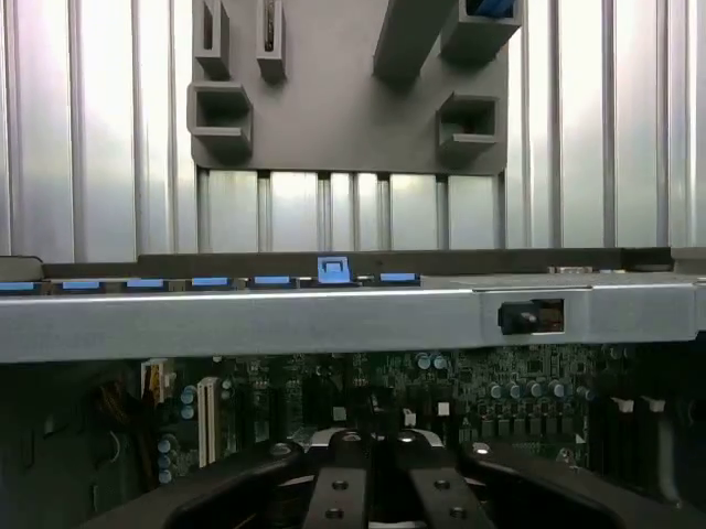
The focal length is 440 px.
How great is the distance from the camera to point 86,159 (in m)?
0.28

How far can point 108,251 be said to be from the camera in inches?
11.04

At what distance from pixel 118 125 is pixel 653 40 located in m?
0.37

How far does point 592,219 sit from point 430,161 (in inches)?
4.79

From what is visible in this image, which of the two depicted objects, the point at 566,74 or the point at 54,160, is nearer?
the point at 54,160

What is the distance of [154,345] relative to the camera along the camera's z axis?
0.386 feet

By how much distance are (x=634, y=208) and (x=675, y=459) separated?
0.548 ft

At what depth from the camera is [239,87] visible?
243 millimetres

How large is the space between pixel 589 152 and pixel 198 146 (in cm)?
26.6

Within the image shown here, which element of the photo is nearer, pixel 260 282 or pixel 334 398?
pixel 260 282

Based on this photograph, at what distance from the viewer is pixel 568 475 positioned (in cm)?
8.9

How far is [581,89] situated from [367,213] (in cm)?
17.4

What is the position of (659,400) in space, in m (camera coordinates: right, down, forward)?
(0.191, 0.081, 0.266)

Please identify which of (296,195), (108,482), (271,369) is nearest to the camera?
(108,482)

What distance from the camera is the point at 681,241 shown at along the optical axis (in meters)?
0.30

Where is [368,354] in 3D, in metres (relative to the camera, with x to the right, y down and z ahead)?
(0.011, 0.053, 0.272)

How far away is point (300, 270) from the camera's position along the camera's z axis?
272 mm

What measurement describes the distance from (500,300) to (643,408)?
0.22 m

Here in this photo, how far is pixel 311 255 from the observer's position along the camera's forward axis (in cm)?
27.3

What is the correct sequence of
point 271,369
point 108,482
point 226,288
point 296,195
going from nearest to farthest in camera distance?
point 226,288
point 108,482
point 271,369
point 296,195

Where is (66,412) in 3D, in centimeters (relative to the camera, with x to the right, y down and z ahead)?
(-12.4, 6.2, 18.7)

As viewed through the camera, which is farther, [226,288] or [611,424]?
[611,424]

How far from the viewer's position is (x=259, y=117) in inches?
11.07
